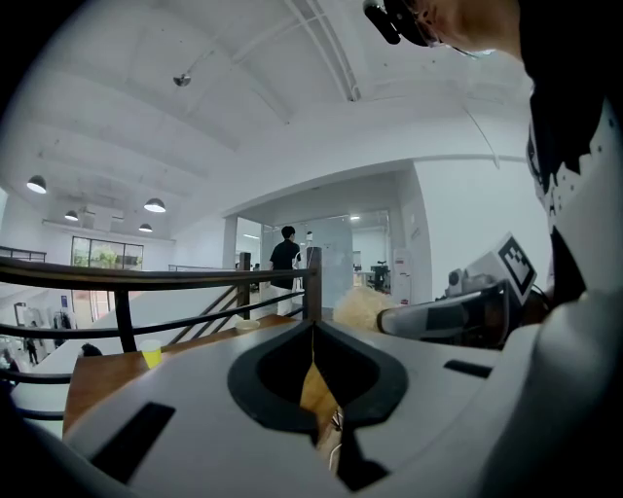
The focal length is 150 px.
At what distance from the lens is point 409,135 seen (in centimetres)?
127.0

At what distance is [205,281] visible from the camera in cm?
63.1

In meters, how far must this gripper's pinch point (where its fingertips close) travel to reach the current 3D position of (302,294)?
1.425

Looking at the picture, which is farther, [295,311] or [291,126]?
[291,126]

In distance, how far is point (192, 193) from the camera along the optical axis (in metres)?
3.829

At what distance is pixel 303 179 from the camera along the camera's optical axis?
1925mm

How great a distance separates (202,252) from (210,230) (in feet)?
2.221

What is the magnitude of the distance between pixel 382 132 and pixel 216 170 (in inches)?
152.03

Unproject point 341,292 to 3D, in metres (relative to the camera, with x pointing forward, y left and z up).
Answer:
(3.595, -0.779, -1.108)

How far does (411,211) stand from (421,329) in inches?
93.38

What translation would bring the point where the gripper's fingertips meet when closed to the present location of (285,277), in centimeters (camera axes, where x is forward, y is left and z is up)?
(115.0, 22.4, -20.1)

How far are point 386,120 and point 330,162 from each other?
96.6cm

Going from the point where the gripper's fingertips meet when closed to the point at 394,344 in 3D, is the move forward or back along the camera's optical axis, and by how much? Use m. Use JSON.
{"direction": "back", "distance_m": 0.051}

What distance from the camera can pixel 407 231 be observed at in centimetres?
249.8

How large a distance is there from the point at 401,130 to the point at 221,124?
3.177 metres

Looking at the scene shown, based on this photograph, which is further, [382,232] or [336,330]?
[382,232]

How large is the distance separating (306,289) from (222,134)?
11.593ft

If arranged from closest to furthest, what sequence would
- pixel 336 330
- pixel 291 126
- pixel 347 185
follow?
pixel 336 330 < pixel 291 126 < pixel 347 185

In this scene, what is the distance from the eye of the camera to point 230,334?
595mm

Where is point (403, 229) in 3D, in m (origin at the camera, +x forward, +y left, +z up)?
(2.939, -2.072, 0.440)

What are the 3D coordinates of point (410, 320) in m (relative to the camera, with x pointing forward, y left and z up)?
(0.104, -0.085, -0.061)

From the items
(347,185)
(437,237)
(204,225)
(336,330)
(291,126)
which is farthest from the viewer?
(204,225)

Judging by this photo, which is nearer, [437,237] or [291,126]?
[437,237]

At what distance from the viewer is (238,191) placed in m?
2.633

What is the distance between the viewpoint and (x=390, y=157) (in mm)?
1378

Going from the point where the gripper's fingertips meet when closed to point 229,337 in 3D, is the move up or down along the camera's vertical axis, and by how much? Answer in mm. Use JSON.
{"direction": "down", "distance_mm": 355}

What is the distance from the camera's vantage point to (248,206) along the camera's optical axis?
8.846ft
